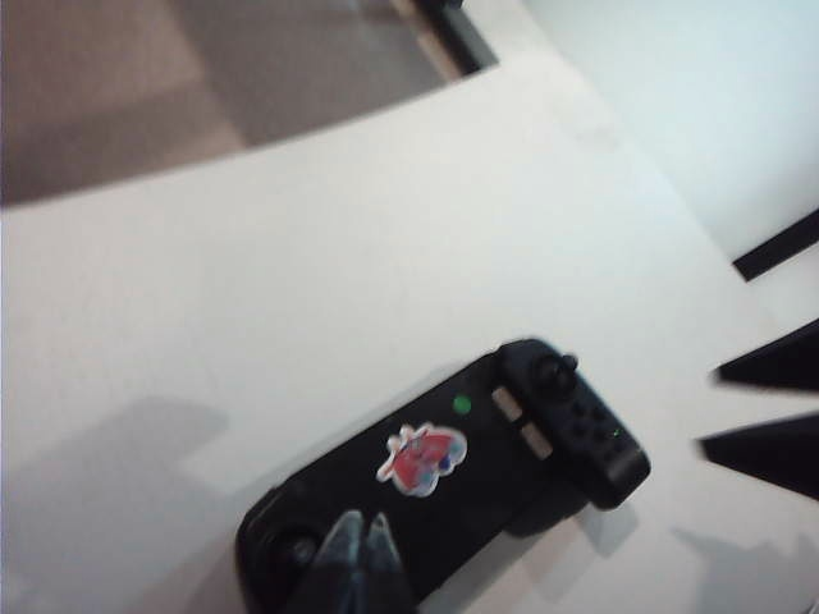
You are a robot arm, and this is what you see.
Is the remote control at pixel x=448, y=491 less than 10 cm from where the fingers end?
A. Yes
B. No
B. No
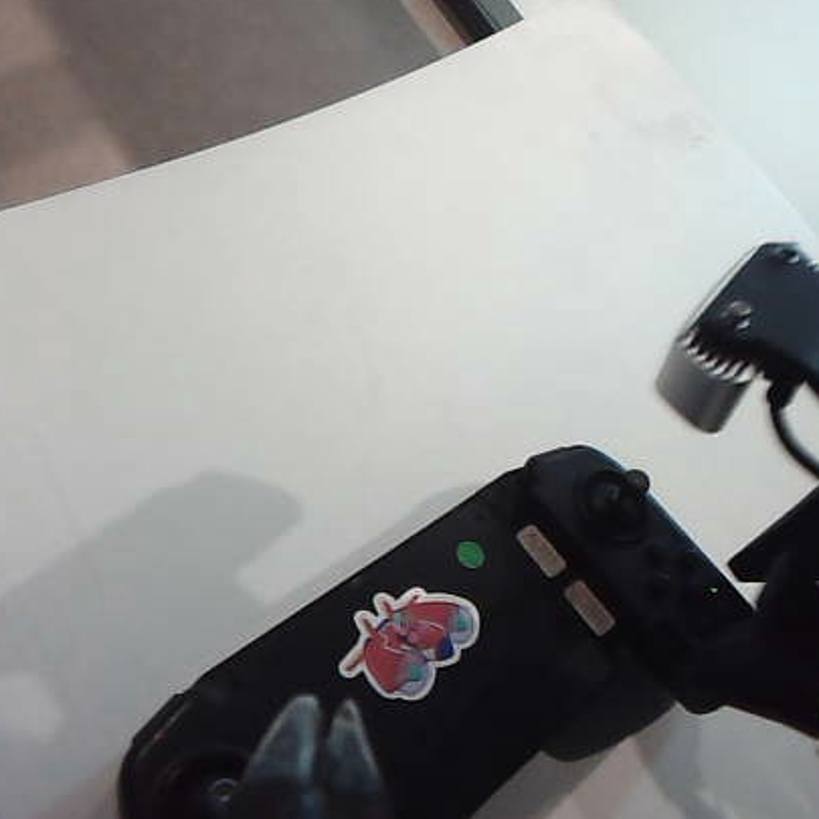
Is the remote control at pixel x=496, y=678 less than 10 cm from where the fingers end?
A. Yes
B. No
B. No
